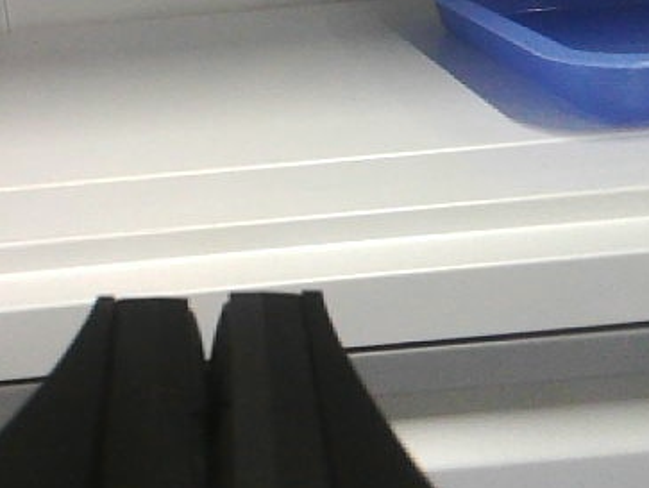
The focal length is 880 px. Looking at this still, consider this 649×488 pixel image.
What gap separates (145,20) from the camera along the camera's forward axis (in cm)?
65.1

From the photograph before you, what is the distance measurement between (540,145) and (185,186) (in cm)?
13.8

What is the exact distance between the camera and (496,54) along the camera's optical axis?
435 millimetres

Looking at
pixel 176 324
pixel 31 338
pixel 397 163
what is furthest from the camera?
pixel 397 163

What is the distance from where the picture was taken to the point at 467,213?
29.9 cm

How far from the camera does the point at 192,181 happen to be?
334mm

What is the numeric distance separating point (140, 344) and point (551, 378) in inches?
8.60

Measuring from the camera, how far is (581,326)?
0.293 m

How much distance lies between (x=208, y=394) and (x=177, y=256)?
197 millimetres

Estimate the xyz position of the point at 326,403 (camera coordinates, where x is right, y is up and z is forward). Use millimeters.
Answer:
(0, -16, 94)

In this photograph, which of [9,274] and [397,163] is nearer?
[9,274]

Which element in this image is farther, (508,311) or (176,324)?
(508,311)

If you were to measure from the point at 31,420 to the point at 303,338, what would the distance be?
3.5cm

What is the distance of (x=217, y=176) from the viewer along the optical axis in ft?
1.113

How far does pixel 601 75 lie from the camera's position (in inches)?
13.64

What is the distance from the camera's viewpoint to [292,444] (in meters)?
0.086

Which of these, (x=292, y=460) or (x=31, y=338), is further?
(x=31, y=338)

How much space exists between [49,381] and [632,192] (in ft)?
0.825

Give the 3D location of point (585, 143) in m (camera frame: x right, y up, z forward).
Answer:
(0.099, 0.039, 0.351)

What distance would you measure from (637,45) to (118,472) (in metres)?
0.456

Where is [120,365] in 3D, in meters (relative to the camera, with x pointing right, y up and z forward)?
(-0.023, -0.014, 0.099)

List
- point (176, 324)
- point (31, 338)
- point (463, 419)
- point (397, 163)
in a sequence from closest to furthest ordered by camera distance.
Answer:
point (176, 324)
point (31, 338)
point (463, 419)
point (397, 163)

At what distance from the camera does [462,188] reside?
31.6 centimetres
